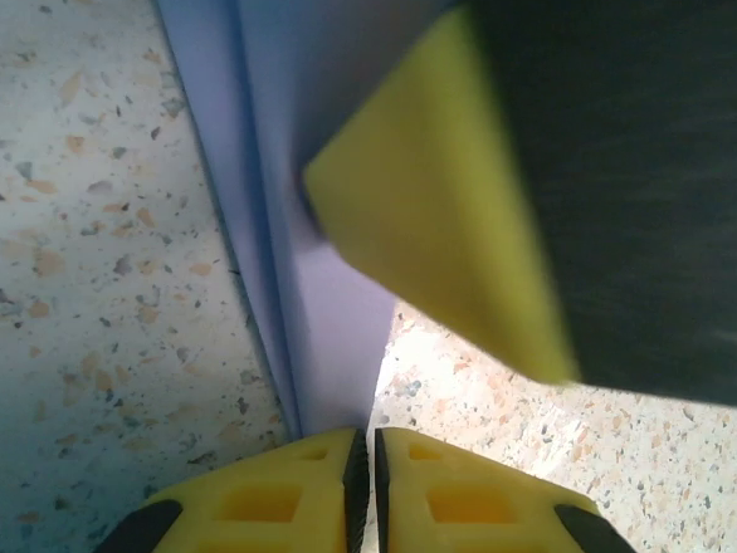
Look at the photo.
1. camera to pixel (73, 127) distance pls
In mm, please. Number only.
72
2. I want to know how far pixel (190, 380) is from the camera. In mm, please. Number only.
81
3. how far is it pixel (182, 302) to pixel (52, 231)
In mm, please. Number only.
22
